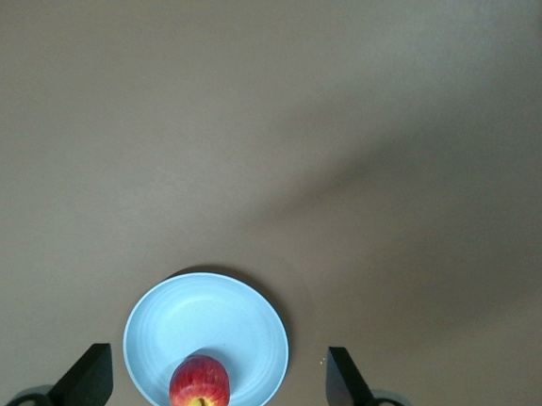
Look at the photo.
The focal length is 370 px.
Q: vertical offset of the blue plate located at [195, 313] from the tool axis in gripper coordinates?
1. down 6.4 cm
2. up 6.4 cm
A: 1
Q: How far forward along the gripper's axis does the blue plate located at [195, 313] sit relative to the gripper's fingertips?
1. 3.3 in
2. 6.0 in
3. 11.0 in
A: 3
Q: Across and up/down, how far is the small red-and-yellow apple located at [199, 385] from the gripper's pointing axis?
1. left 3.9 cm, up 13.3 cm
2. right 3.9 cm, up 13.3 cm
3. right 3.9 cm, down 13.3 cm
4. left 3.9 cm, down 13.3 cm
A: 4
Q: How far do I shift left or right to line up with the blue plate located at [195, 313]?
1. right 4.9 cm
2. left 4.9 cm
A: 2
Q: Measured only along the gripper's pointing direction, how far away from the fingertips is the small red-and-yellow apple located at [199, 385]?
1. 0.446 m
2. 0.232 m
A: 2
